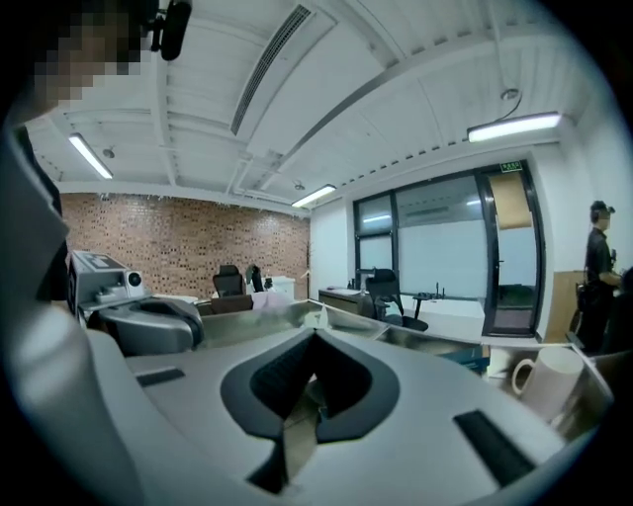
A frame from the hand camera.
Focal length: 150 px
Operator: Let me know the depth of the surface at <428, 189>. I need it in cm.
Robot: around 223.6 centimetres
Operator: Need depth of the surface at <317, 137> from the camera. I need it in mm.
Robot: around 1567 millimetres
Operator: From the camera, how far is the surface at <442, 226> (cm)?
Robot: around 209.6 centimetres
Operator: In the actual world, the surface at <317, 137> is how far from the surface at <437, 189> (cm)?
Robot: around 222.2 centimetres
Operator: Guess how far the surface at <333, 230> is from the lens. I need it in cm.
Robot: around 371.5 centimetres
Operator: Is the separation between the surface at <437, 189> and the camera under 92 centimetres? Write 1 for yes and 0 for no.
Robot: 0
